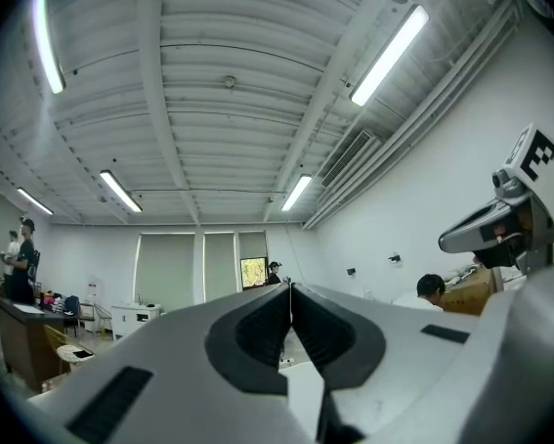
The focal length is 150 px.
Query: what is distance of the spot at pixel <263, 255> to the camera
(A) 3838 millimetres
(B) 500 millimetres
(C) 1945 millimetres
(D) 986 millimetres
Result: (A) 3838 millimetres
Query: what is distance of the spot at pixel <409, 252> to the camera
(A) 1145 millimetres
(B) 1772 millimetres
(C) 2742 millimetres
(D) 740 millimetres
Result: (B) 1772 millimetres
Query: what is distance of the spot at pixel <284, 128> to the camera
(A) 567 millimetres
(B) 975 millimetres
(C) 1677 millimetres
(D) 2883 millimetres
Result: (C) 1677 millimetres
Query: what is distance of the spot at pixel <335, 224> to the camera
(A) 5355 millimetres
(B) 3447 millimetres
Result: (B) 3447 millimetres
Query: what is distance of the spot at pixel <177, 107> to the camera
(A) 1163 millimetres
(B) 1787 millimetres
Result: (A) 1163 millimetres
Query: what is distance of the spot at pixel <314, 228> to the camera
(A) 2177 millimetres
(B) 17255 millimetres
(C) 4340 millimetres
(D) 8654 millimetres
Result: (C) 4340 millimetres
